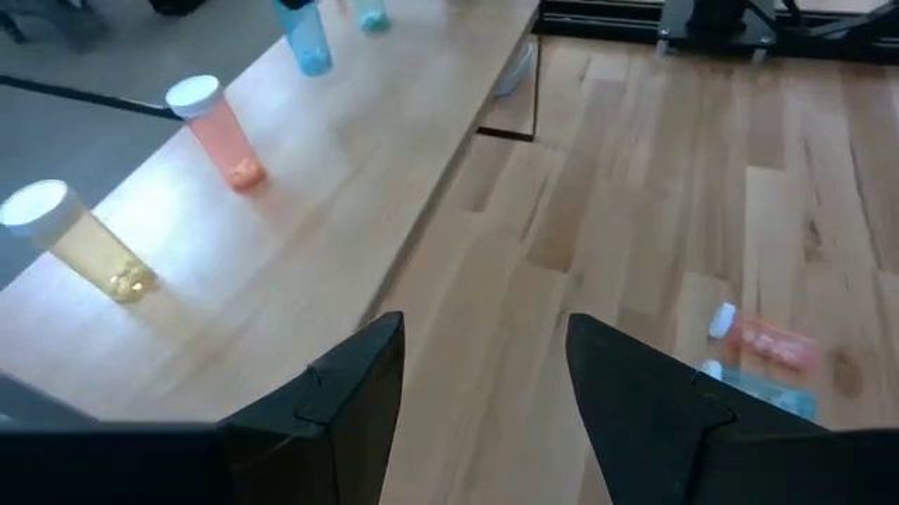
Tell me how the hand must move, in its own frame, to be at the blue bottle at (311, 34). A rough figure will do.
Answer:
In the end effector's frame, the offset from the fingertips to the blue bottle at (311, 34) is 10 centimetres left, 9 centimetres up and 22 centimetres forward.
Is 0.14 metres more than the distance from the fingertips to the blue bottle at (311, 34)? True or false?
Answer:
False
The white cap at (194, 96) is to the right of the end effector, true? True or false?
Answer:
False
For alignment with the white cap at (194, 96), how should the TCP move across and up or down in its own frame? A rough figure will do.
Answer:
The alignment correction needed for the white cap at (194, 96) in the gripper's own frame is 14 centimetres left and 5 centimetres up.
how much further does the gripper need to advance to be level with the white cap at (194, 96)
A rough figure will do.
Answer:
In the pointing direction, the distance still to close between the jaws and the white cap at (194, 96) is 14 centimetres.
